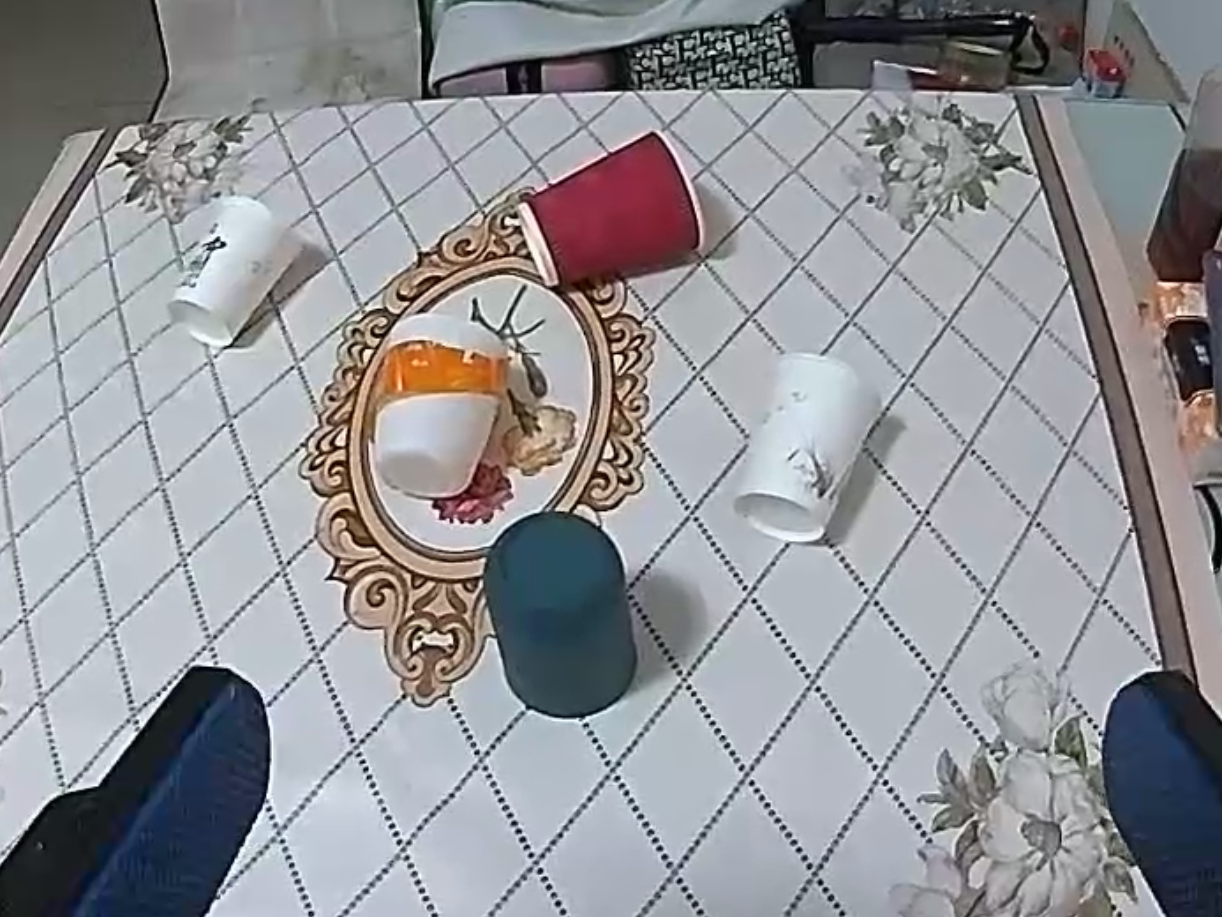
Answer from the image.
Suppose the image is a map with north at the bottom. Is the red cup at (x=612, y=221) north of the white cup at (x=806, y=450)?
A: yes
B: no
B
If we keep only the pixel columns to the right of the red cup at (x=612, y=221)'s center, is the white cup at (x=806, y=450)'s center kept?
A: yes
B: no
A
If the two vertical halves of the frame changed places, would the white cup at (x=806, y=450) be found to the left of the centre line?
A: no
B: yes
B
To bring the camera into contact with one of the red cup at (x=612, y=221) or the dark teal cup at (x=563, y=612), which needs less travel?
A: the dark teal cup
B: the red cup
A
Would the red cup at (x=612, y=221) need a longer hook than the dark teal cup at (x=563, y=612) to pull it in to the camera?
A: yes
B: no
A
